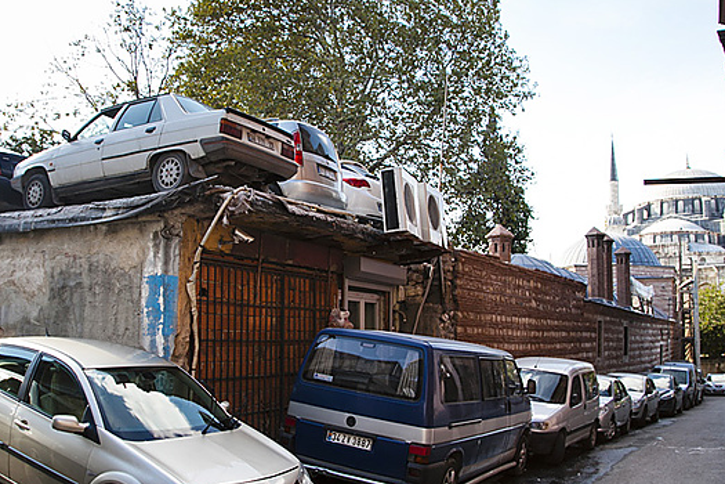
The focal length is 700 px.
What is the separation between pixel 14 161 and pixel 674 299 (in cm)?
5308

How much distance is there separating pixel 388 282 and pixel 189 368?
5.50 metres

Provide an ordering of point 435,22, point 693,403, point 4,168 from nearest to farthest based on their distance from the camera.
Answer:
1. point 4,168
2. point 435,22
3. point 693,403

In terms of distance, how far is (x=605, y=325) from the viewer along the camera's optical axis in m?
29.3

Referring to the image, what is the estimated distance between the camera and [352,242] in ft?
35.5

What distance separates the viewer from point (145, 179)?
31.2 feet

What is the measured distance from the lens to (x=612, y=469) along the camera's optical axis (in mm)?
10864

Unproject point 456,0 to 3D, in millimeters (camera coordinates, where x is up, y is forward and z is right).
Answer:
(8201, 24224, 3170)

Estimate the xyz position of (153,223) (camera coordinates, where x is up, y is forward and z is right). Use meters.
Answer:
(0.22, 7.99, -2.43)

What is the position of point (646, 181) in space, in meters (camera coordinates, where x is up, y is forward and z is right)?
(1.25, 15.05, 5.94)

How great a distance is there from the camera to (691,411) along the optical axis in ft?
86.4

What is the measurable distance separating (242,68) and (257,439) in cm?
1788

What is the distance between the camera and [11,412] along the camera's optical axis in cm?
585

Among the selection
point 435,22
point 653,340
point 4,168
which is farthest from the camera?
point 653,340

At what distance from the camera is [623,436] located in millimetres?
15999

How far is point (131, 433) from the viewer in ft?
17.3

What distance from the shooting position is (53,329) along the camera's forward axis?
858 centimetres

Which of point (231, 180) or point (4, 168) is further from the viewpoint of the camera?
point (4, 168)

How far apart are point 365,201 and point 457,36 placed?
14.0 meters

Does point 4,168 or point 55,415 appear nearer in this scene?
point 55,415

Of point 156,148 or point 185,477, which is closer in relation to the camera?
point 185,477

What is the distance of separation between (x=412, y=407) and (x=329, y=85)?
55.4 feet

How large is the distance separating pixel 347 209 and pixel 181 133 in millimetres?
3377
